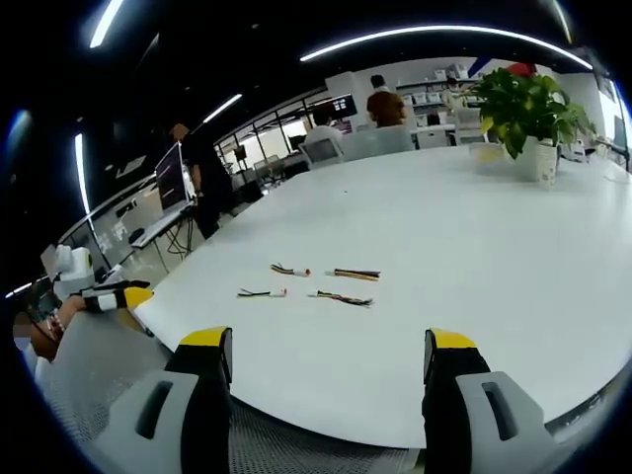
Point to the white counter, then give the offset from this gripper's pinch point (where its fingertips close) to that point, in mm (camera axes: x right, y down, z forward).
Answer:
(474, 237), offset (224, -60, 138)

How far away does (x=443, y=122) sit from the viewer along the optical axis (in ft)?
12.590

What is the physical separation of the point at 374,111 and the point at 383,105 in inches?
5.70

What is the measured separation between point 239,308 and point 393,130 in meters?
1.268

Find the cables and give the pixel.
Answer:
(302,273)

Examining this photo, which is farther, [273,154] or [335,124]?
[273,154]

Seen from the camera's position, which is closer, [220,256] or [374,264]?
[374,264]

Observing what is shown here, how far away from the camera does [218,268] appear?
45.6 cm

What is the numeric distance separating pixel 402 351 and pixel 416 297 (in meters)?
0.072

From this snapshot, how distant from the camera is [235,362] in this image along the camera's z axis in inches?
8.18

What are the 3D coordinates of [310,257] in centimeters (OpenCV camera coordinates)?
(-2.4, 3.0, 37.4)

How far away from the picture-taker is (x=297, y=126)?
5.476 meters

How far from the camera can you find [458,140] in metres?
2.084

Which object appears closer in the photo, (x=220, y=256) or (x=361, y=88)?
(x=220, y=256)

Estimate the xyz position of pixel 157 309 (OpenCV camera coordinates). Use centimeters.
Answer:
(-40.7, 16.9, 36.9)

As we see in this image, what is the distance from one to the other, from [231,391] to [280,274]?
0.708 ft

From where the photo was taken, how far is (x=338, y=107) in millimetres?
2863

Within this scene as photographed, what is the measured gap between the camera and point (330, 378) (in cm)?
16.7

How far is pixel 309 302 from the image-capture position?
272mm
